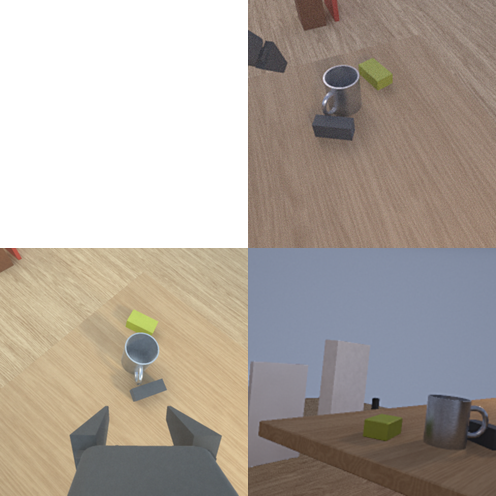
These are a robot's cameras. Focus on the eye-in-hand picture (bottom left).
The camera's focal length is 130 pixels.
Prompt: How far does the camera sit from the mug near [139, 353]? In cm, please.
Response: About 36.5 centimeters.

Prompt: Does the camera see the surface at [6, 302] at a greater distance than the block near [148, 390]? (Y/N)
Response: Y.

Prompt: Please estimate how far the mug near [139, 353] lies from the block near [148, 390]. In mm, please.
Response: About 116 millimeters.

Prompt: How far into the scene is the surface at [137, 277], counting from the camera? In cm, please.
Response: About 44.5 centimeters.

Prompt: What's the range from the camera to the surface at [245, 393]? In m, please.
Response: About 0.376 meters.

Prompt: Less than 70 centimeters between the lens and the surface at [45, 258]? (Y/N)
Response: N.

